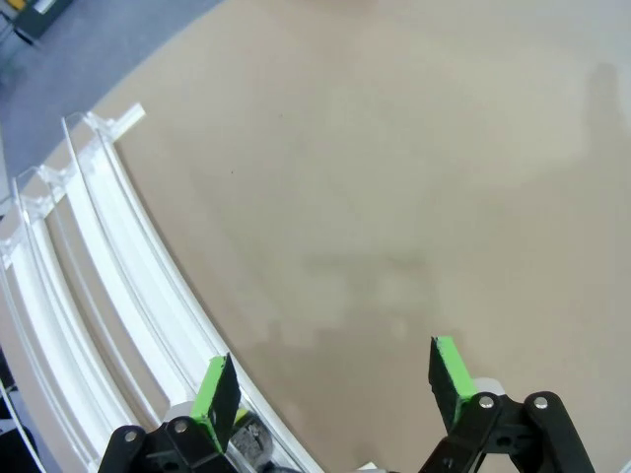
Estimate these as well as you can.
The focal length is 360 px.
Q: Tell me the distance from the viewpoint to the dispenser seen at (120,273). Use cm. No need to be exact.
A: 26 cm
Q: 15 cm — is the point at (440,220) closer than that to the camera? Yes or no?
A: no
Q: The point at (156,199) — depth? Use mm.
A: 273 mm
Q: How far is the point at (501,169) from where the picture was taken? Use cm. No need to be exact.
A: 24 cm
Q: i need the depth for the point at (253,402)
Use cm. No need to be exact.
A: 23 cm
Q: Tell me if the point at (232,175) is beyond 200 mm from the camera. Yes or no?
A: yes
